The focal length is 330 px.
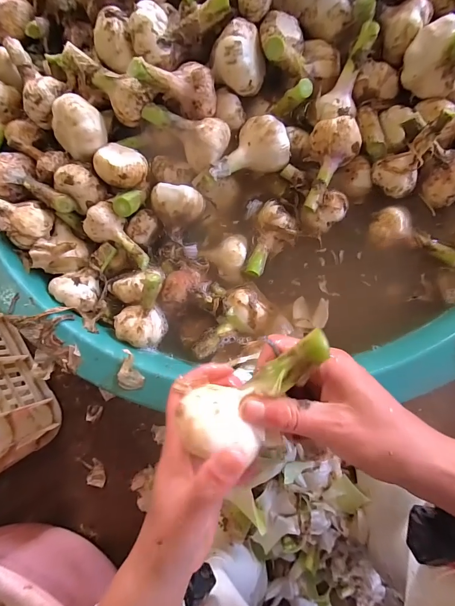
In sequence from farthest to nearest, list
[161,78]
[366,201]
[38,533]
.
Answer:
[38,533]
[366,201]
[161,78]

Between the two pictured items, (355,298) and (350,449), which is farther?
(355,298)

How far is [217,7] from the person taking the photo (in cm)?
33.3

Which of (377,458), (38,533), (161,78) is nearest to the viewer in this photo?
(377,458)

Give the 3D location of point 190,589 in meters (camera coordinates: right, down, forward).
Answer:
(-0.029, 0.226, 0.257)

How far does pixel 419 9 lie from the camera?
1.099 ft

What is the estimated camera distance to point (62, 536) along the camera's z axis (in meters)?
0.47

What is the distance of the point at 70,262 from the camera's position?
36.8 centimetres

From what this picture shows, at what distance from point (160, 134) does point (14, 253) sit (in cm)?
21.4

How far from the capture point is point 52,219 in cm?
36.9

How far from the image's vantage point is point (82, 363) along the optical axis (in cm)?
32.9

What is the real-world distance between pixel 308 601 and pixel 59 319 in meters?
0.52

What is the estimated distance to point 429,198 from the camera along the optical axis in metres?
0.35

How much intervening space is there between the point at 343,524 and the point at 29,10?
2.444 feet

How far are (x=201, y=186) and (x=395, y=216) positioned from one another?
0.22 metres

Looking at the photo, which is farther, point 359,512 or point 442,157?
point 359,512

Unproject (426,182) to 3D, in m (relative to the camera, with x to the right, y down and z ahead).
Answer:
(0.213, -0.129, 0.349)

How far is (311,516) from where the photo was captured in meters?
0.39

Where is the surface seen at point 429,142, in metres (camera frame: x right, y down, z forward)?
(0.201, -0.159, 0.325)

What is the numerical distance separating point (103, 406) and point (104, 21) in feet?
1.69

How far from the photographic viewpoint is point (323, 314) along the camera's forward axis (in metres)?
0.36

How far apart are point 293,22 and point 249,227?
221 mm

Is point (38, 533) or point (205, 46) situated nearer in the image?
point (205, 46)
